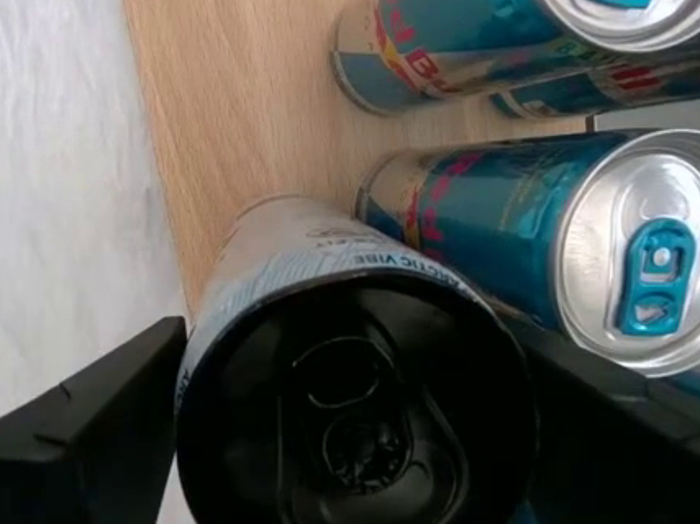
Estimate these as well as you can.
Prompt: The point at x=74, y=347 — depth? Tell me briefly.
Response: About 25.7 cm.

Prompt: Estimate depth: the point at x=251, y=318. Tell me briefly.
Response: 7.5 cm or so.

Prompt: Does the point at x=86, y=493 lie farther from the camera than the point at x=451, y=477?
Response: No

Prompt: What is the depth value of the point at x=672, y=410? Tell me briefly.
Response: Maybe 7.2 cm.

